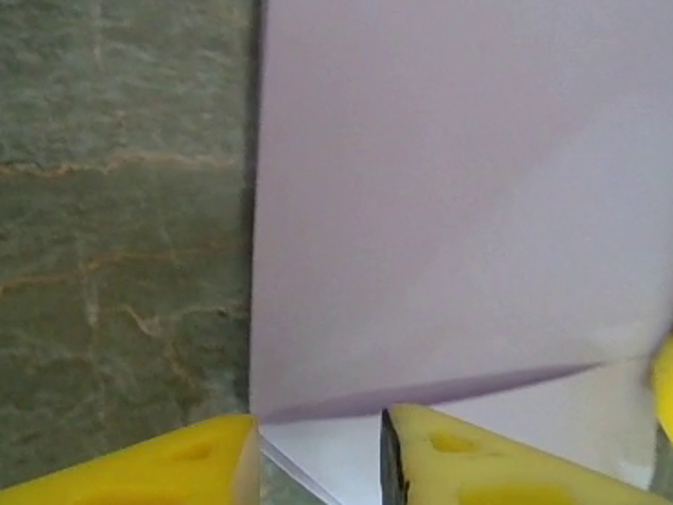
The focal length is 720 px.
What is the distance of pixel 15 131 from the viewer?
3.15 inches

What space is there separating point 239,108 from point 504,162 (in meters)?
0.048

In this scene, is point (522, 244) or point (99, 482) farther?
point (522, 244)

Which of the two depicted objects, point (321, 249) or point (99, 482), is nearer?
point (99, 482)

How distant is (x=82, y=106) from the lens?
0.083 metres

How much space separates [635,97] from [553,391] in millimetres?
57

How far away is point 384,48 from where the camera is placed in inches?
3.96

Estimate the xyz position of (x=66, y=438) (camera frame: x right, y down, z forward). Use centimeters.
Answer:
(-3.5, 2.4, 9.4)

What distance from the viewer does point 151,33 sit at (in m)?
0.084

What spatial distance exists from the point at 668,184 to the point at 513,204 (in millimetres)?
40

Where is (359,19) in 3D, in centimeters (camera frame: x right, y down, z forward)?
(0.3, -3.3, 9.7)

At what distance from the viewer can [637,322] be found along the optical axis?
0.482 ft

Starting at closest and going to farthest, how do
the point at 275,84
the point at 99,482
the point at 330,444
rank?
the point at 99,482, the point at 275,84, the point at 330,444

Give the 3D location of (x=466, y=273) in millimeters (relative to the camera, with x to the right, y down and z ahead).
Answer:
(21, 3, 120)

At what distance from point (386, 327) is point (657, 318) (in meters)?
0.067

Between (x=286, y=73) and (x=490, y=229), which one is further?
(x=490, y=229)

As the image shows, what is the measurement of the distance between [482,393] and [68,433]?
0.232 feet

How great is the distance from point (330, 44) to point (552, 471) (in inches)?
2.33

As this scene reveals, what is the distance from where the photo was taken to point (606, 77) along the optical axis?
0.407 feet

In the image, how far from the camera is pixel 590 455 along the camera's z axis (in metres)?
0.151

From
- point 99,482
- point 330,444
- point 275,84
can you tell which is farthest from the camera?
point 330,444

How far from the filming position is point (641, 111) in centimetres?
13.1

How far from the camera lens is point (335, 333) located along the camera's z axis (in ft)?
0.362
